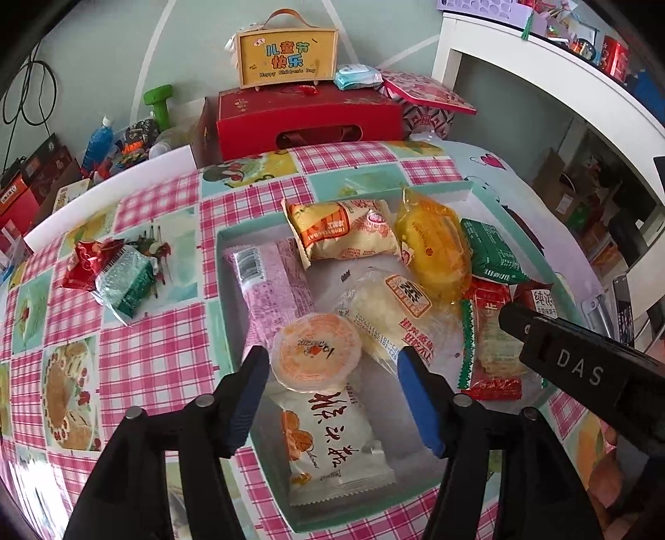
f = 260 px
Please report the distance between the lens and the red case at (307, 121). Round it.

36 centimeters

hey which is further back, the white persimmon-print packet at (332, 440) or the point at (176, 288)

The point at (176, 288)

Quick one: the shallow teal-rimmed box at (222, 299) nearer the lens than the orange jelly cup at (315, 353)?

No

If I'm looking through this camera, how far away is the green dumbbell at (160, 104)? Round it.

36 centimeters

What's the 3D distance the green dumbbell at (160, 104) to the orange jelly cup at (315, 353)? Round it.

62 centimeters

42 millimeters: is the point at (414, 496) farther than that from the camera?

Yes

